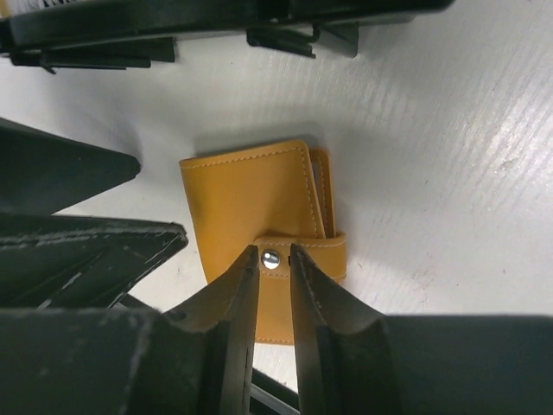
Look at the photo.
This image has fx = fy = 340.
Is the tan-orange folding wallet near (251, 199) located more distant from the camera compared to the black card holder near (173, 26)? (yes/no)
Answer: yes
What depth would a depth sensor at the camera report for point (427, 27)?
Answer: 5.1 in
Give an estimate of the distance between the tan-orange folding wallet near (251, 199) and the black card holder near (173, 26).
Answer: 3.9 in
How much distance separates the camera from point (150, 156)?
Answer: 8.1 in
Point (346, 276) or point (37, 121): which one is farther away from the camera?
Answer: point (37, 121)
Depth of point (435, 156) from the viewer?
Answer: 5.6 in
Tell me the distance from the camera to point (408, 220).
Answer: 6.1 in
